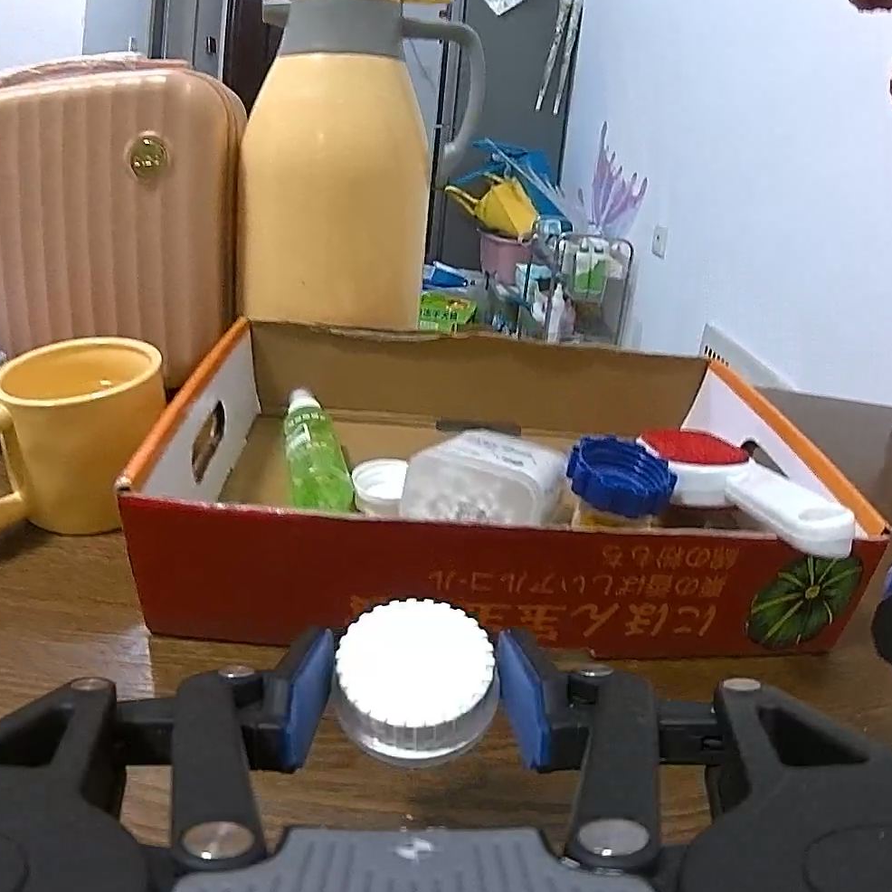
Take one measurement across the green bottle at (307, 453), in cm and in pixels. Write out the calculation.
Real span ≈ 3.1 cm
Edge pixels: (284, 456), (342, 449)
Apparent span = √((342 - 284)² + (456 - 449)²) = 58 px
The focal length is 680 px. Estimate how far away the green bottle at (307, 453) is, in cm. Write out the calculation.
Distance from the camera = focal length × real span / apparent span = 680 × 3.1 / 58 = 36.3 cm
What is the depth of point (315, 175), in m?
0.403
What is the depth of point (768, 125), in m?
1.154
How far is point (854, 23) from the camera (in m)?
0.807
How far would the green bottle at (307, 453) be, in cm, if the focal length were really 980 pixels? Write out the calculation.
Distance from the camera = focal length × real span / apparent span = 980 × 3.1 / 58 = 52.4 cm
